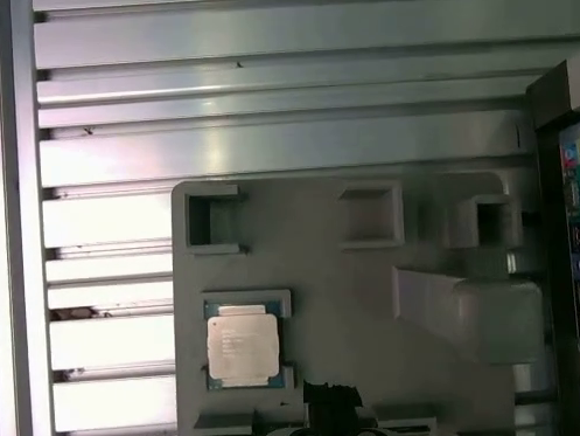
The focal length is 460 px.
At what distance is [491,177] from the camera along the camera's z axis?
30.3 cm

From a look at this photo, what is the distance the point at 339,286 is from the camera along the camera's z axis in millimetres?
295

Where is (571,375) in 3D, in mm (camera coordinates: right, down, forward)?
(177, 99, 282)

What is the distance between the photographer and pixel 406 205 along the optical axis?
0.985 feet

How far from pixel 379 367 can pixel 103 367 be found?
17.8 cm

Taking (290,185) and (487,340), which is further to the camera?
(290,185)

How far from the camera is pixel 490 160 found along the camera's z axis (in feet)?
1.01

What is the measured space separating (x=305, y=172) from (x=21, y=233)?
19.0 centimetres

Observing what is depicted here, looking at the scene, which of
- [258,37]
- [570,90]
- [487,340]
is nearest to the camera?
[487,340]

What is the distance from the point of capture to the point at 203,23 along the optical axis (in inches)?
12.33

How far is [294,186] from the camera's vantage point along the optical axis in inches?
11.78

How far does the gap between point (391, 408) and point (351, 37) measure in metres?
0.24

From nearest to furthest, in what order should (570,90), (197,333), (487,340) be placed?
(487,340)
(570,90)
(197,333)

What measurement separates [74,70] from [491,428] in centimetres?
36.2

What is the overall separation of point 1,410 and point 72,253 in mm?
109

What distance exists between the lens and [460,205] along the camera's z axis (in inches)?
10.78

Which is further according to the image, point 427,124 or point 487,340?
point 427,124

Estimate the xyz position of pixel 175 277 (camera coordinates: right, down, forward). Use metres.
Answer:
(-0.073, 0.038, 0.296)

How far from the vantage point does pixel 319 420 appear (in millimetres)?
139

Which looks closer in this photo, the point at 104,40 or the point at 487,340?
the point at 487,340

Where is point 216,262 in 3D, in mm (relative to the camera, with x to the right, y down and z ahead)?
(-47, 28, 296)

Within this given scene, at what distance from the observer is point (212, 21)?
313mm

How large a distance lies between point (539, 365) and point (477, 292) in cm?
18.5
